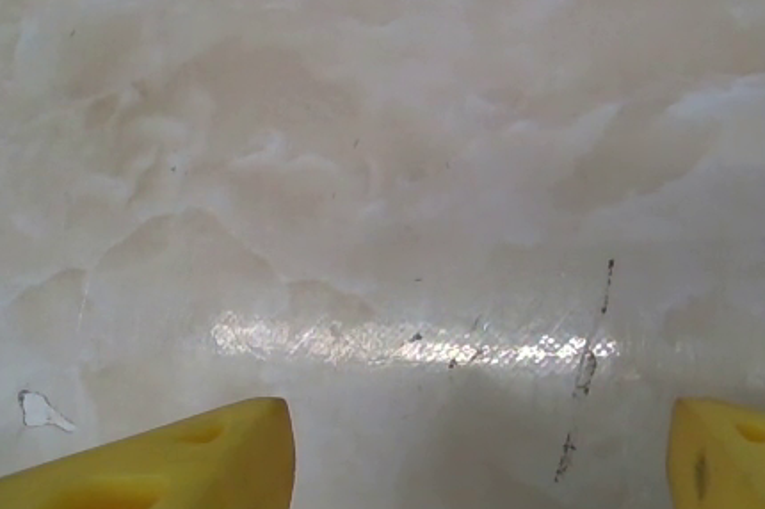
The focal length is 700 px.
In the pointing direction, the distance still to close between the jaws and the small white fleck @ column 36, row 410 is 4 cm.
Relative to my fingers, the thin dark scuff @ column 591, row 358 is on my right.
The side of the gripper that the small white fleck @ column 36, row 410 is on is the left.
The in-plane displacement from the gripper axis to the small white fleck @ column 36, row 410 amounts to 10 cm left and 4 cm down.
